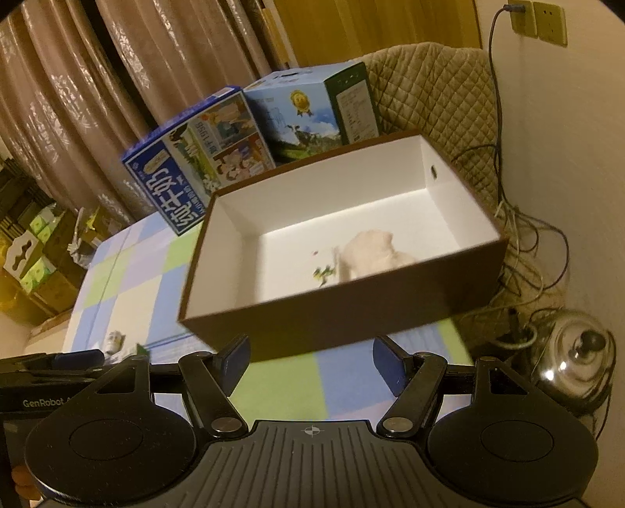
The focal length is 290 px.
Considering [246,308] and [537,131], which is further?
[537,131]

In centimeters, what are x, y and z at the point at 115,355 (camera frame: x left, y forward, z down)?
(34.4, 41.9, 14.8)

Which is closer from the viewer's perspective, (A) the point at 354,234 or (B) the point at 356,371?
(B) the point at 356,371

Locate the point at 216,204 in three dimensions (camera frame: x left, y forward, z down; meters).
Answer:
(0.151, 0.446, -0.108)

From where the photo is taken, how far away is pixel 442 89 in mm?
565

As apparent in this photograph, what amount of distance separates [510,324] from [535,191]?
1.371 feet

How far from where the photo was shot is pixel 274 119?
0.57 metres

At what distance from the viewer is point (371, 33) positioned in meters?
0.50

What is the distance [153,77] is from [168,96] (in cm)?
14.5

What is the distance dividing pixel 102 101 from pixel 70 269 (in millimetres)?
901

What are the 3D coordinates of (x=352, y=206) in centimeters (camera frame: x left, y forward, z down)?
(-7.1, 48.7, -10.9)

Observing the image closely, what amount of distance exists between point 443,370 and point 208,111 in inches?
23.07

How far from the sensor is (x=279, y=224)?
50.8 centimetres

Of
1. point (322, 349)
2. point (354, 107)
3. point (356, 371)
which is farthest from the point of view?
point (354, 107)

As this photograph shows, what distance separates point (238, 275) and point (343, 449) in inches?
16.89

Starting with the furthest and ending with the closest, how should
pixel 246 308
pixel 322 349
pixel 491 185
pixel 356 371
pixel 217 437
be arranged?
pixel 491 185 → pixel 322 349 → pixel 356 371 → pixel 246 308 → pixel 217 437

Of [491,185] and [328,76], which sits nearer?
[328,76]

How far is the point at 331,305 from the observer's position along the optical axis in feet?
0.90

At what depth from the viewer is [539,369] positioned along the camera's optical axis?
0.37 metres

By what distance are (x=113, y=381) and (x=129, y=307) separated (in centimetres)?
56.5

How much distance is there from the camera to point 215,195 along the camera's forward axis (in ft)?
1.47

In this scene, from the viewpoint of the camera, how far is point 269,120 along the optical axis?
0.58 meters

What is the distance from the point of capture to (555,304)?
534mm
